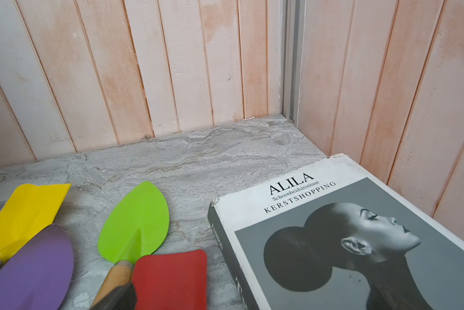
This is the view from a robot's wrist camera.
If a strip of tape covers one side edge of the picture far enough to hide the book at pixel column 376, row 245 but not the red shovel at pixel column 168, row 304, which edge is it on: right or left?
[a] left
[b] right
Answer:
b
To carry the red shovel at pixel column 168, row 304 over to the book at pixel column 376, row 245, should the arm head toward the left side of the frame?
[a] no
[b] yes
Answer:
a
Would cropping away the right half of the photo leave the green shovel at pixel column 134, row 224 in it?
[a] no
[b] yes
Answer:
b
Would you disagree or agree with calling it a mistake to say the green shovel at pixel column 134, row 224 is left of the gripper from the camera's view?
[a] agree
[b] disagree
Answer:
b
After turning the picture upside down, would the red shovel at pixel column 168, row 304 end up nearer the bottom edge than the book at pixel column 376, row 245?
[a] no
[b] yes
Answer:
a
